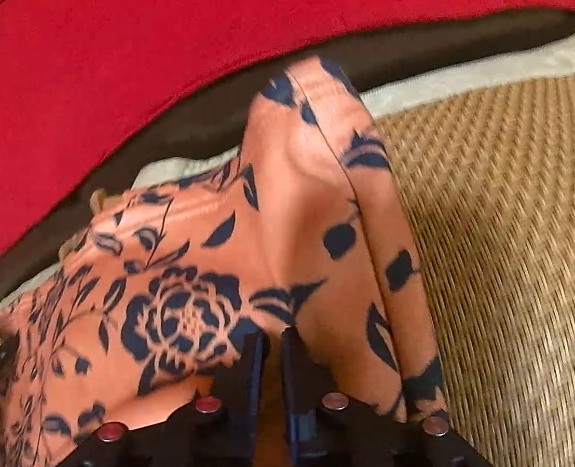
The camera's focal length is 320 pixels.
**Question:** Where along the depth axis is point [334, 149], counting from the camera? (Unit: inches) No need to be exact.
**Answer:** 5in

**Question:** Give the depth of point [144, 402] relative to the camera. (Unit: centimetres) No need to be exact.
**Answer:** 11cm

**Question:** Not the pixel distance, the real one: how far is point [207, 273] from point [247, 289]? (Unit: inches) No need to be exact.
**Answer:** 1in

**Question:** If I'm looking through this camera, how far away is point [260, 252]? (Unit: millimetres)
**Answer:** 128mm

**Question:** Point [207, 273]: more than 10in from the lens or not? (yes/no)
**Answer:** No

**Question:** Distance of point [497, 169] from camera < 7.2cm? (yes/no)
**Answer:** No

